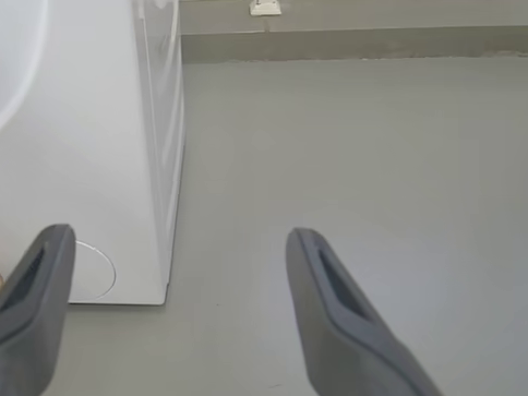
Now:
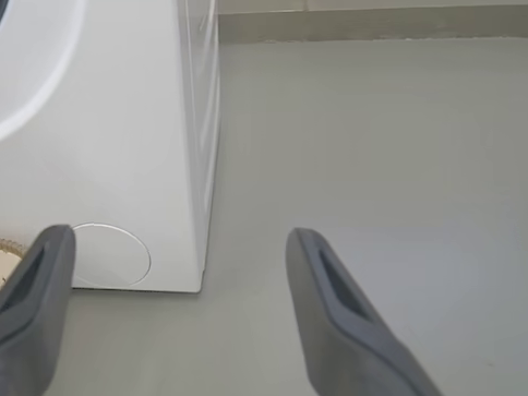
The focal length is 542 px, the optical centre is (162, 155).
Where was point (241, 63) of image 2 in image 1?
[204, 82]
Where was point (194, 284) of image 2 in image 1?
[159, 296]
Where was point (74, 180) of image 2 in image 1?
[38, 196]
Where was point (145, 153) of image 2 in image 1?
[107, 168]
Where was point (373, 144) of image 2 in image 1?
[331, 159]
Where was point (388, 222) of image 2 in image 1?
[344, 233]
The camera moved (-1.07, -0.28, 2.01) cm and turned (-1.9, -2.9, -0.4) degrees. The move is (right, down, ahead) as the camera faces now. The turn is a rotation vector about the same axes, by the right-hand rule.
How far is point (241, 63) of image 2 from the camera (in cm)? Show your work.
In image 1: (204, 82)
Lens distortion: small
Without the rotation = (204, 82) rotated by (1.9, 2.9, 0.4) degrees = (233, 64)
Parallax in x = 233 - 241 = -8 px, too small to triangulate
Estimated depth ≈ 112.1 cm
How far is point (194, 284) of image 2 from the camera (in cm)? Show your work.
In image 1: (159, 296)
Lens distortion: small
Without the rotation = (159, 296) rotated by (1.9, 2.9, 0.4) degrees = (185, 277)
Parallax in x = 185 - 194 = -9 px, too small to triangulate
Estimated depth ≈ 59.7 cm
